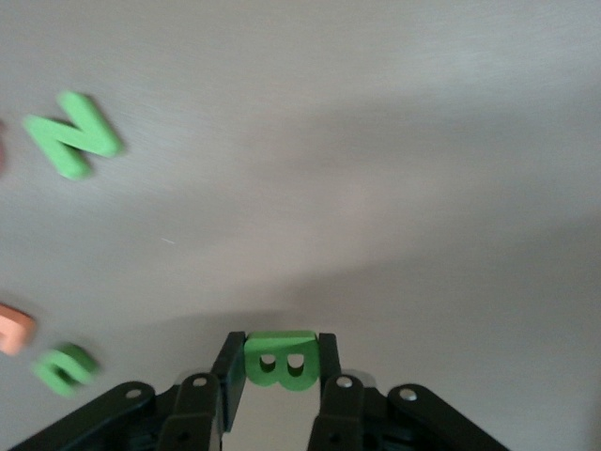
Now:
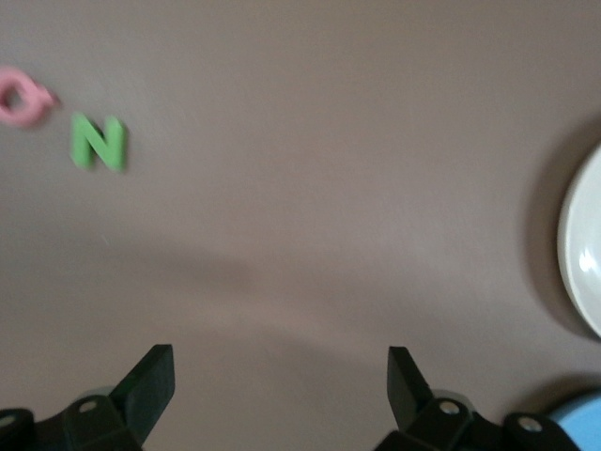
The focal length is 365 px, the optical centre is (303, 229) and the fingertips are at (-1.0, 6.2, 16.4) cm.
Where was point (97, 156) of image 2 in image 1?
[85, 152]
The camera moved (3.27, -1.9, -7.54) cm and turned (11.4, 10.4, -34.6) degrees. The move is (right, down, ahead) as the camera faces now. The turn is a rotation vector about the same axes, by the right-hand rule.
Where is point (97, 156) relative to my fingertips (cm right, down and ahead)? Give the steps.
Same point in image 1: (85, 152)
Lens distortion: small
Without the rotation = (85, 152) rotated by (-11.4, -10.4, 34.6) degrees = (74, 82)
Shift in y = 82 - 156 = -74 px
Pixels from centre = 82 - 229 = -147 px
Depth = (focal length × move down - pixels from centre × move ahead) / shift = (365 × (-1.9) - (-147) × (-7.54)) / (-74) = (-693.5 - 1108.38) / (-74) = -1801.88 / (-74) = 24.3 cm
Right of the camera = (x - centre x) × depth / focal length = (97 - 303) × 24.3 / 365 = -13.7 cm
Down from the camera = (y - centre y) × depth / focal length = (156 - 229) × 24.3 / 365 = -4.9 cm
From the fingertips = (right, down, depth) - fingertips = (-13.7, -4.9, 24.3) - (-1.0, 6.2, 16.4) = (-12.7, -11.1, 7.9) cm
Would closing now pinch that exact spot? no
